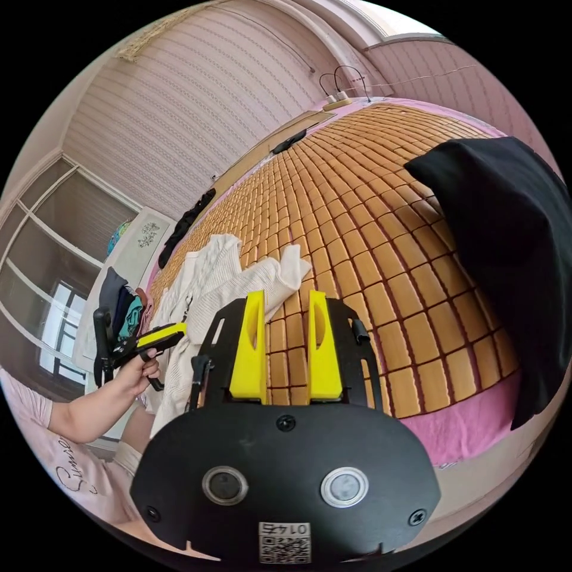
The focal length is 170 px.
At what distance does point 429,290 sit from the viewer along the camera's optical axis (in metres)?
0.113

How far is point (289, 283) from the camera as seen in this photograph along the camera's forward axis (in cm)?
19.5

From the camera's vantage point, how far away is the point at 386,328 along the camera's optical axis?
0.411 ft

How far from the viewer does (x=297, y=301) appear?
196 mm

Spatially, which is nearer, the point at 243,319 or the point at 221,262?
the point at 243,319

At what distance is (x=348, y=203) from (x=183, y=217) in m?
1.298

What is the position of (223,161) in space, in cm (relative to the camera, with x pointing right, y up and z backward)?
(-64.0, 128.5, -129.3)

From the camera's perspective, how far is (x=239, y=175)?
2.564 ft

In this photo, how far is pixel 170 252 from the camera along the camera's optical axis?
3.432ft

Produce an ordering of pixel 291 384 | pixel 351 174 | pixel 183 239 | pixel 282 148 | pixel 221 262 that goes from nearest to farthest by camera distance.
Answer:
pixel 291 384 < pixel 351 174 < pixel 221 262 < pixel 282 148 < pixel 183 239

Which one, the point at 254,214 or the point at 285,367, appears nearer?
the point at 285,367

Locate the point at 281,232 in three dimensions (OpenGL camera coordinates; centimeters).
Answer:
(-1.0, 10.1, -27.8)

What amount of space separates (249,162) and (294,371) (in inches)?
43.54

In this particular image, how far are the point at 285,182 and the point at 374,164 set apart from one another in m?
0.225

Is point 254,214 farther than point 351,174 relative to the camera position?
Yes

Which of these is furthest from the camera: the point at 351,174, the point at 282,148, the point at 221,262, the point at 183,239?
the point at 183,239

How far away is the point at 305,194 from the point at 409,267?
0.807ft

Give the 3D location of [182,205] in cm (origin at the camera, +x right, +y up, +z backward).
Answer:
(-122.1, 100.0, -156.9)

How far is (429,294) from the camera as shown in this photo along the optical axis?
11.2 centimetres

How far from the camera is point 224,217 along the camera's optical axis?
53.9 centimetres

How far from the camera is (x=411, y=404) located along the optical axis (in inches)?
3.42

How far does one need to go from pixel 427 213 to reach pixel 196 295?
0.456 m

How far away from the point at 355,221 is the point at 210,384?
0.725 feet
